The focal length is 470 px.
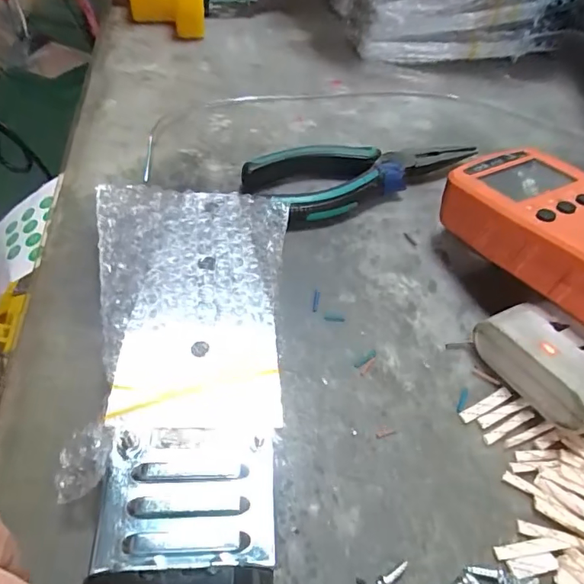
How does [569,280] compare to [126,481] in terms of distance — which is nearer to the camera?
[126,481]

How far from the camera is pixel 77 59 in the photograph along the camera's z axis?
1711mm

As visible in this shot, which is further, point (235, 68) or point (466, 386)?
point (235, 68)

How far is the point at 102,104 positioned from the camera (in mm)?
335

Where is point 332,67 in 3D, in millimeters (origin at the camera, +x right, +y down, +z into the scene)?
(34, -190, 400)

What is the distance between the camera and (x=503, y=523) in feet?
0.651

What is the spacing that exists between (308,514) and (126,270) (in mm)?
132

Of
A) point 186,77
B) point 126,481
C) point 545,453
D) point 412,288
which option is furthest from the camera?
point 186,77

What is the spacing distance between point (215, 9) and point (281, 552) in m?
0.439

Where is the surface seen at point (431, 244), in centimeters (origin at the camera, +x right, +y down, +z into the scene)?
(8.4, -2.9, 28.7)

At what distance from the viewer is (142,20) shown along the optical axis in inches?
16.44

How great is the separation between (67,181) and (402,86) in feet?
0.887

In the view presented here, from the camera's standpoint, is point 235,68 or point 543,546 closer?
point 543,546

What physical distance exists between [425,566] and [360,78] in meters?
0.352

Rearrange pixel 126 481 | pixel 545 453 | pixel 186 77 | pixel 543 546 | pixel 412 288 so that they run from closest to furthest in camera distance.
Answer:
pixel 126 481 → pixel 543 546 → pixel 545 453 → pixel 412 288 → pixel 186 77

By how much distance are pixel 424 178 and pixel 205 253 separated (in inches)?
6.60

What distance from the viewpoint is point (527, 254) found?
231mm

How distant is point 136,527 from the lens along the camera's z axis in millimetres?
154

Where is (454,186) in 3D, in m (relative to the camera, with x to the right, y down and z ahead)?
(0.087, -0.056, 0.254)

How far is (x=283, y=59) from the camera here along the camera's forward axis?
0.404m

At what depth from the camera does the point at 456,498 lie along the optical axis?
0.202 metres

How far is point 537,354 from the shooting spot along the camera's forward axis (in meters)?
0.213
